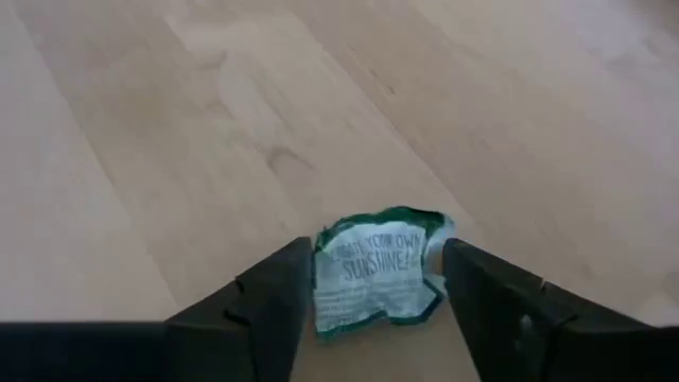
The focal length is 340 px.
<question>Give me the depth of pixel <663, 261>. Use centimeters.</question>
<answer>Approximately 10.8 cm.</answer>
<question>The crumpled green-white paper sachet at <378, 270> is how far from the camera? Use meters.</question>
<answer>The crumpled green-white paper sachet at <378, 270> sits about 0.091 m away.</answer>
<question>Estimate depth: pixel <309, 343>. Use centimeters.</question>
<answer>Close to 9.2 cm.</answer>
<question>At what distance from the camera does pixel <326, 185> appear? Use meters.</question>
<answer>Somewhere near 0.108 m.</answer>
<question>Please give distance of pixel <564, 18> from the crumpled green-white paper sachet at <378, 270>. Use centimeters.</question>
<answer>Straight line: 12.8 cm.</answer>
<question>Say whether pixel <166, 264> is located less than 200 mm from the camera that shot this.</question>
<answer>Yes</answer>
